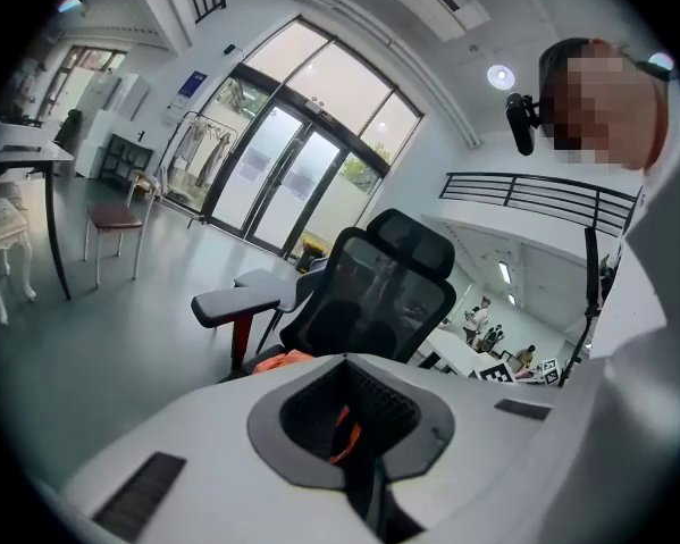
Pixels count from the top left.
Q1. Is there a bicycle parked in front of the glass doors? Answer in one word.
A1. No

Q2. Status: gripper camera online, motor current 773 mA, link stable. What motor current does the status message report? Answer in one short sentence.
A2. The reported motor current is 773 mA.

Q3. Work out whether the spot at pixel (470, 132) or the chair at (371, 289) is the more distant one.
A3. spot at pixel (470, 132)

Q4. Which is closer to where the photo was taken from, the spot at pixel (259, 275) or the spot at pixel (433, 326)?
A4. spot at pixel (433, 326)

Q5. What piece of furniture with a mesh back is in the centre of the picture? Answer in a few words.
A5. An office chair

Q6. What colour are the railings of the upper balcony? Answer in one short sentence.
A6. The balcony railings are black.

